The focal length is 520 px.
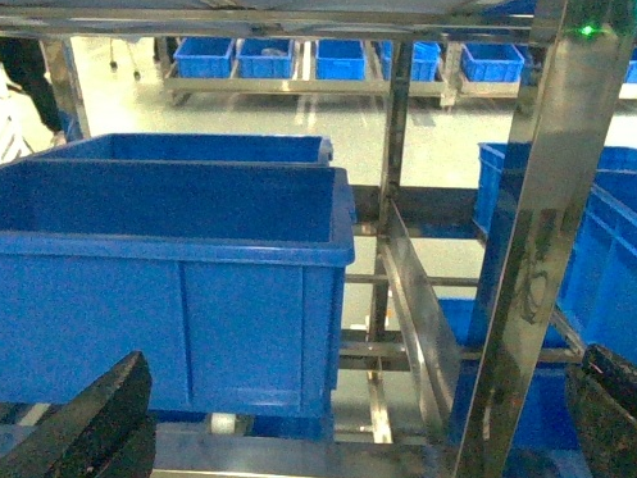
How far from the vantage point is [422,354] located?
2.120 ft

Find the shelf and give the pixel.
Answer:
(540,242)

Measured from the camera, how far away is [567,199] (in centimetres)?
28.5

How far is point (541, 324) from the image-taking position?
333 millimetres

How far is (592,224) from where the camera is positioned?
0.559m

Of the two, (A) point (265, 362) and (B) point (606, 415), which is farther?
(A) point (265, 362)

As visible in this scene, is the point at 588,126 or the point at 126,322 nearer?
the point at 588,126

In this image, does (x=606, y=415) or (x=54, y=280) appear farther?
(x=54, y=280)

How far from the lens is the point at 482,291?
354mm

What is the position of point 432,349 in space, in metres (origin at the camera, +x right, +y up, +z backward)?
(0.135, -0.131, -0.612)

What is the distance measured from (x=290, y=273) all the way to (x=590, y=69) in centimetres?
25.0

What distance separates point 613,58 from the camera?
24.7 centimetres

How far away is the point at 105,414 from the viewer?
0.264ft

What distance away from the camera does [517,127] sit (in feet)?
0.937

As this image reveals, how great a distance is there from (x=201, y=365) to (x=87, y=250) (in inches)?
5.42

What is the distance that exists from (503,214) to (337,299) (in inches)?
6.68

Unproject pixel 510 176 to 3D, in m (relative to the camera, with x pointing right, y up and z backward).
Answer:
(0.110, 0.036, -0.296)
